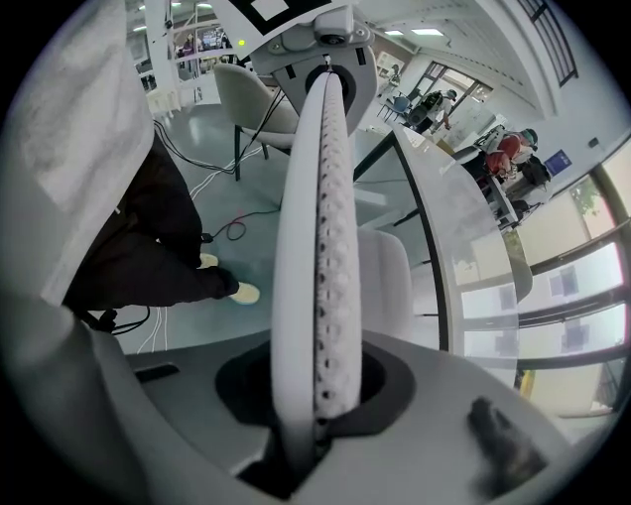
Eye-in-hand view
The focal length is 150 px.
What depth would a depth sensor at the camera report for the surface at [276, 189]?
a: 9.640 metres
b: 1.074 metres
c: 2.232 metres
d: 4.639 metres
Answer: b
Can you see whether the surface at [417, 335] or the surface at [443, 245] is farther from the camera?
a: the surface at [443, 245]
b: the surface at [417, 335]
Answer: b
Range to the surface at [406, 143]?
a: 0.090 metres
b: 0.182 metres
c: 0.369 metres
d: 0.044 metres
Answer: c
